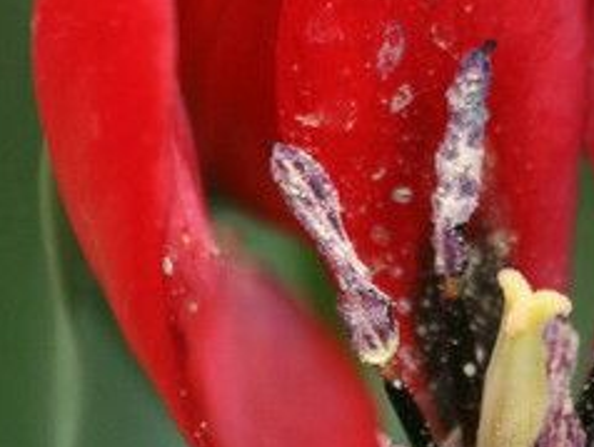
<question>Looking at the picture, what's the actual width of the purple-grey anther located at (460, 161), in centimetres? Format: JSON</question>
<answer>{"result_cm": 0.3}</answer>
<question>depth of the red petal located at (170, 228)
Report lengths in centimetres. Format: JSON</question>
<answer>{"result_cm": 22.2}</answer>
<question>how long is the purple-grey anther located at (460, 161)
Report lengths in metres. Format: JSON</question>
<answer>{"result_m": 0.016}</answer>
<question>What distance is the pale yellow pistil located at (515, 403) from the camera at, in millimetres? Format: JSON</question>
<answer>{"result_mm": 256}</answer>
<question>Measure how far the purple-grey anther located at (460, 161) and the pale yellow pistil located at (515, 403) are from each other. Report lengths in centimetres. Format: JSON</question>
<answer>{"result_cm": 1.7}</answer>
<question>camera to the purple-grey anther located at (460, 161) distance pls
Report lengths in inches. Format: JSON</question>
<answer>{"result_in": 10.1}</answer>
